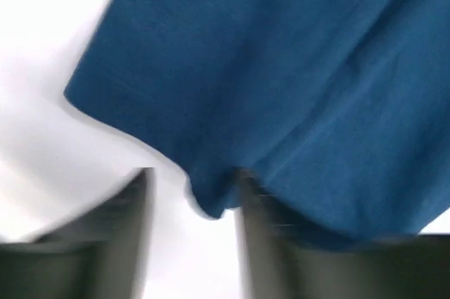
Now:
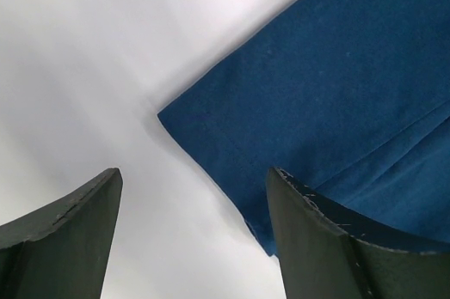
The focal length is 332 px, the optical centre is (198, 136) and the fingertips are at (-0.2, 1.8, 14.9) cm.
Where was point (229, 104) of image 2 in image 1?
[131, 56]
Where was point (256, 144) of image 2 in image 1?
[182, 92]
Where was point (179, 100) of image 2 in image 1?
[76, 70]
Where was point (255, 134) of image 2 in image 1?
[175, 81]
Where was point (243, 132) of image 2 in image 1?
[161, 83]
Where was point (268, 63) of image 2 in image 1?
out of view
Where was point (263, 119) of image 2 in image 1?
[178, 61]
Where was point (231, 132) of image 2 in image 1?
[148, 87]
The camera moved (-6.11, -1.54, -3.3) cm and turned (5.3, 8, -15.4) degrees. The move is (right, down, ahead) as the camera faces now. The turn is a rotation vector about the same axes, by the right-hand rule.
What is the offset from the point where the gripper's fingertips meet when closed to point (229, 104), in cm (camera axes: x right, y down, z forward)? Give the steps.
In image 1: (131, 56)
Lens distortion: small
With the camera's turn undone = (131, 56) rotated by (-5.3, -8, 15.4) degrees = (104, 64)
Parallax in x = 104 - 229 = -125 px
Pixels from centre = 104 - 198 = -94 px
Depth = (focal length * move right - pixels from centre * move ahead) / parallax = (332 * (-6.11) - (-94) * (-3.3)) / (-125) = (-2028.52 - 310.2) / (-125) = -2338.72 / (-125) = 18.7 cm
Right of the camera = (x - centre x) * depth / focal length = (229 - 198) * 18.7 / 332 = 1.7 cm
Down from the camera = (y - centre y) * depth / focal length = (104 - 136) * 18.7 / 332 = -1.8 cm
From the fingertips = (right, down, depth) - fingertips = (1.7, -1.8, 18.7) - (-0.2, 1.8, 14.9) = (1.9, -3.6, 3.8) cm
Between the fingers? no
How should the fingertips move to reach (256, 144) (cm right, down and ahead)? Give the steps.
In image 1: (182, 92)
Lens distortion: small
With the camera's turn undone = (182, 92) rotated by (-5.3, -8, 15.4) degrees = (144, 113)
Parallax in x = 144 - 256 = -112 px
Pixels from centre = 144 - 198 = -54 px
Depth = (focal length * move right - pixels from centre * move ahead) / parallax = (332 * (-6.11) - (-54) * (-3.3)) / (-112) = (-2028.52 - 178.2) / (-112) = -2206.72 / (-112) = 19.7 cm
Right of the camera = (x - centre x) * depth / focal length = (256 - 198) * 19.7 / 332 = 3.4 cm
Down from the camera = (y - centre y) * depth / focal length = (144 - 136) * 19.7 / 332 = 0.5 cm
From the fingertips = (right, down, depth) - fingertips = (3.4, 0.5, 19.7) - (-0.2, 1.8, 14.9) = (3.6, -1.3, 4.8) cm
Between the fingers? no
